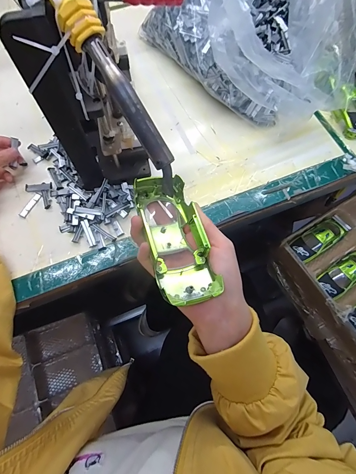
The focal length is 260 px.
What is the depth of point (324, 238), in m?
0.519
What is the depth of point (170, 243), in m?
0.231
